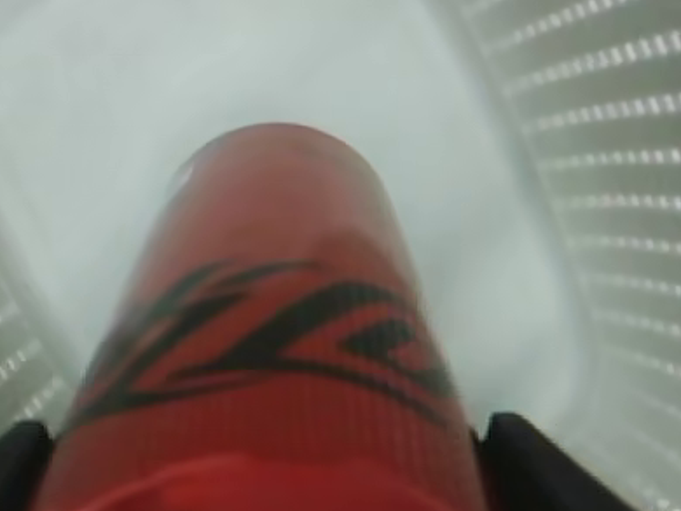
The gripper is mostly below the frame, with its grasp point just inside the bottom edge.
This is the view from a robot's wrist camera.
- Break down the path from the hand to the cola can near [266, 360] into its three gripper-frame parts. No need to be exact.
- Left by 1 mm / up by 33 mm / back by 24 mm.
